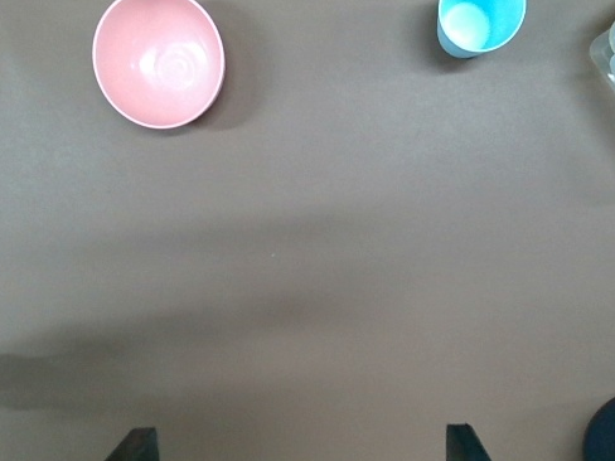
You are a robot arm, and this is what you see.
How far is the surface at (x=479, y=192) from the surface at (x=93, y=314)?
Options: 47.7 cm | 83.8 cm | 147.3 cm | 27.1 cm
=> 47.7 cm
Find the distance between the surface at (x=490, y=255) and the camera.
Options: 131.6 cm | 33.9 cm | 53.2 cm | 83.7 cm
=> 53.2 cm
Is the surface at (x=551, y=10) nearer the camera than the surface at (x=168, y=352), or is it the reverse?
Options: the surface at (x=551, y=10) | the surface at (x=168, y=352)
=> the surface at (x=551, y=10)
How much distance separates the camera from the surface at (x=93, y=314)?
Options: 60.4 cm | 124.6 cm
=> 60.4 cm
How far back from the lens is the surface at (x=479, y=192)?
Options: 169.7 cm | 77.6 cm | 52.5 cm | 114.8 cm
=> 52.5 cm
